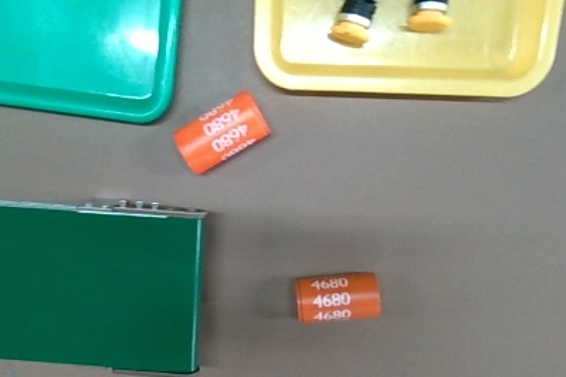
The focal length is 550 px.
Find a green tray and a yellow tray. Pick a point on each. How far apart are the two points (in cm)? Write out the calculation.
Green tray: pixel (77, 40), depth ≈ 51.6 cm
Yellow tray: pixel (497, 51), depth ≈ 50.4 cm
Difference across the image ≈ 39.2 cm
Depth difference = 51.6 − 50.4 = 1.2 cm
Distance = √(difference across the image² + depth difference²) = √(39.2² + 1.2²) = 39.2 cm
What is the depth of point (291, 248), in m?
0.560
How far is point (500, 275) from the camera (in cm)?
55.7
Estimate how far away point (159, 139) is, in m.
0.538
